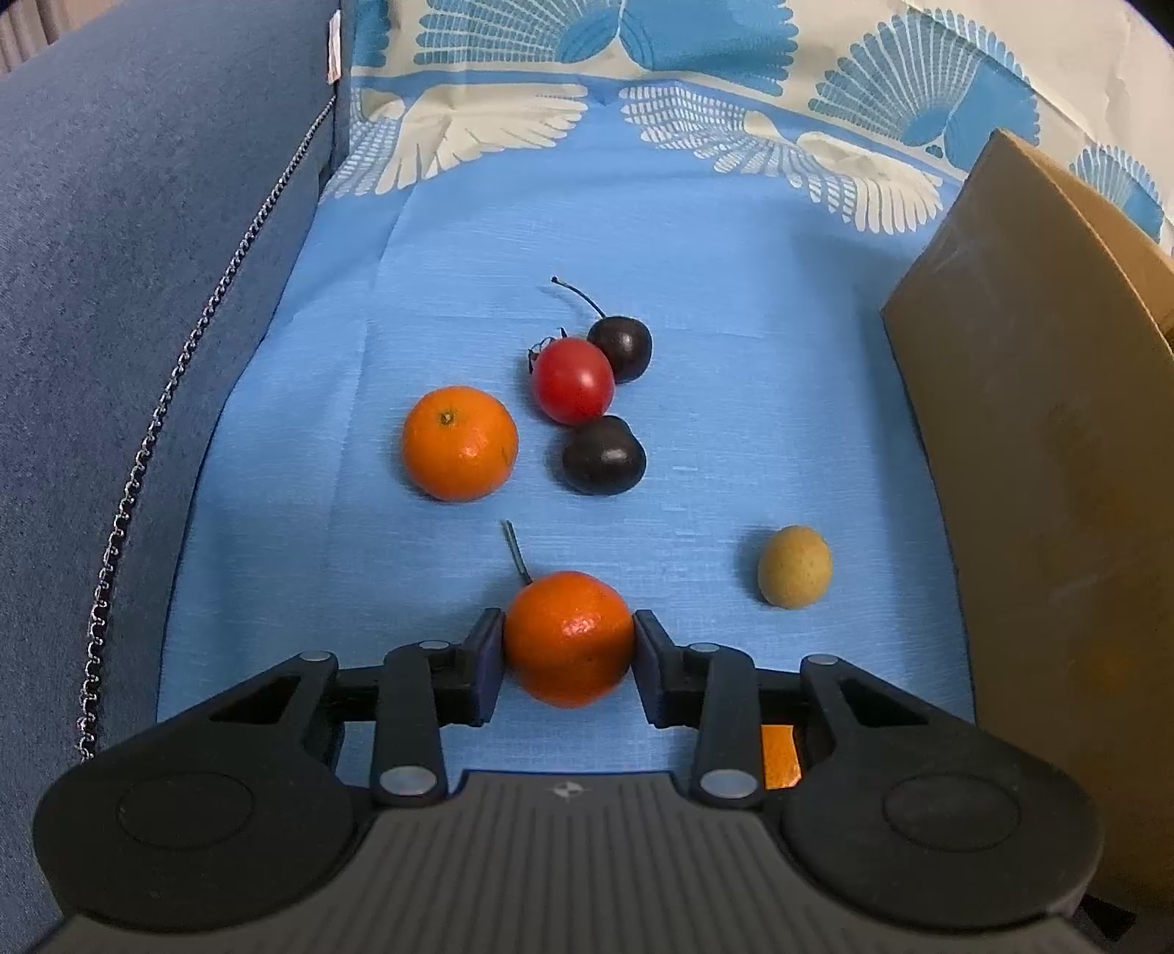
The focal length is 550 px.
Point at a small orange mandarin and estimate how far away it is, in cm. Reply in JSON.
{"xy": [569, 637], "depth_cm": 13.0}
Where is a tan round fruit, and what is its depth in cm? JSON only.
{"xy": [795, 566], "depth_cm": 17.1}
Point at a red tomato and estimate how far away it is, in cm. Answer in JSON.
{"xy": [573, 380], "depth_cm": 18.8}
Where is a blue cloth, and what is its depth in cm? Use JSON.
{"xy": [441, 257], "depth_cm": 23.1}
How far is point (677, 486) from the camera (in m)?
0.199
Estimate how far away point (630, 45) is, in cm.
29.5
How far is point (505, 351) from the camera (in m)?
0.215
